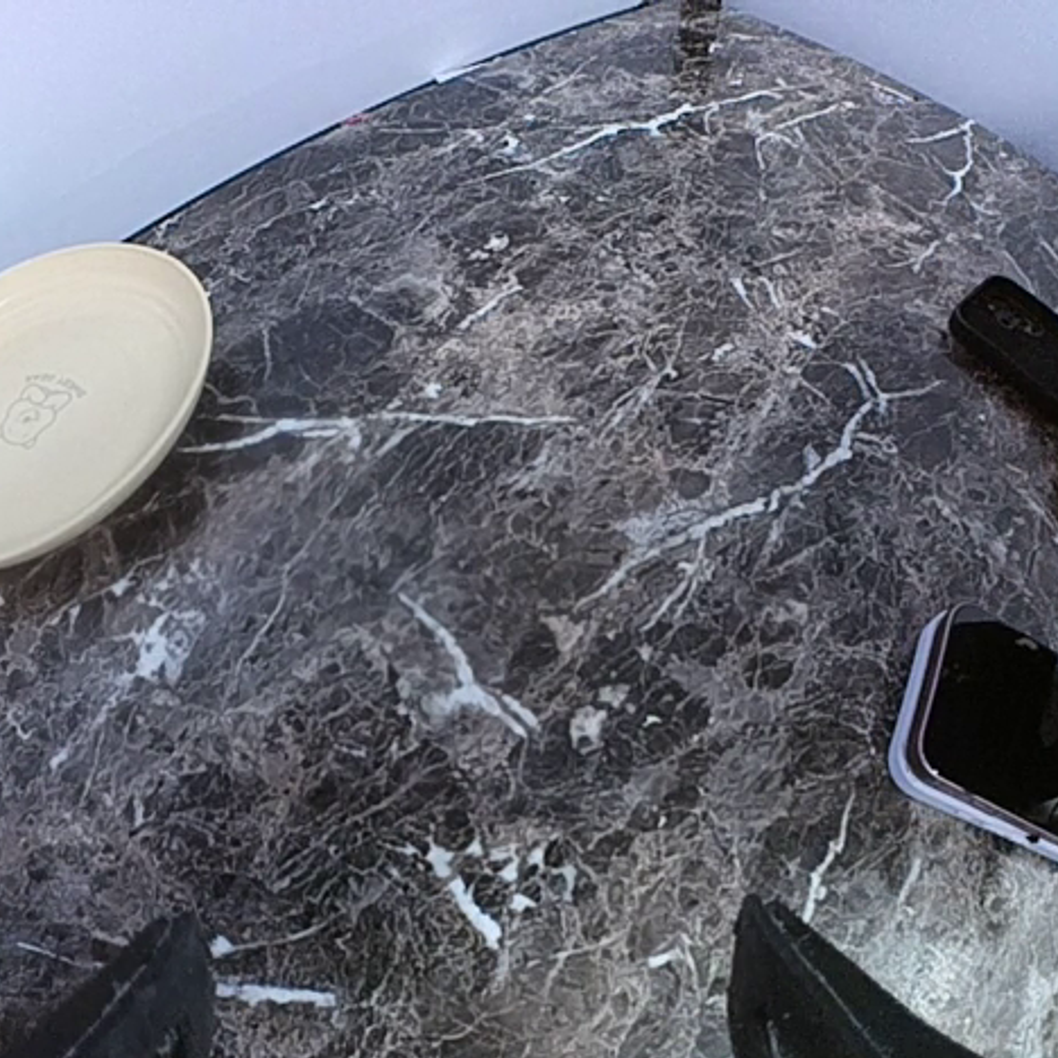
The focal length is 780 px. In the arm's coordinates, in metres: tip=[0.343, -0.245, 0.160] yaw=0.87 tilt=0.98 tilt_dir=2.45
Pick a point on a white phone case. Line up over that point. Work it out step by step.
White phone case: pixel (957, 803)
Going straight down, the gripper lands at: (483, 971)
Offset right in the picture: about 0.167 m
Offset up in the picture: about 0.036 m
Picture right, in the arm's axes = (cos(yaw), sin(yaw)) = (cos(0.87), sin(0.87)) = (0.645, 0.764)
Picture up, in the arm's axes = (-sin(yaw), cos(yaw)) = (-0.764, 0.645)
Move = offset right * picture right + offset up * picture up = 0.167 * (0.645, 0.764) + 0.036 * (-0.764, 0.645) = (0.080, 0.151) m
Goal = tip + move = (0.343, -0.245) + (0.080, 0.151) = (0.423, -0.094) m
Length of the move = sqrt(0.080^2 + 0.151^2) = 0.171 m
Lined up before the move (within 0.02 m)? 0.171 >= 0.02, so no
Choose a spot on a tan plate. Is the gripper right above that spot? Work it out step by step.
Tan plate: pixel (37, 401)
Going straight down, the gripper lands at: (483, 971)
Offset right in the picture: about -0.212 m
Offset up in the picture: about 0.240 m
Picture right, in the arm's axes = (cos(yaw), sin(yaw)) = (cos(0.87), sin(0.87)) = (0.645, 0.764)
Picture up, in the arm's axes = (-sin(yaw), cos(yaw)) = (-0.764, 0.645)
Move = offset right * picture right + offset up * picture up = -0.212 * (0.645, 0.764) + 0.240 * (-0.764, 0.645) = (-0.320, -0.007) m
Goal = tip + move = (0.343, -0.245) + (-0.320, -0.007) = (0.023, -0.252) m
Length of the move = sqrt((-0.320)^2 + (-0.007)^2) = 0.320 m
Lined up (within 0.02 m)? 0.320 >= 0.02, so no
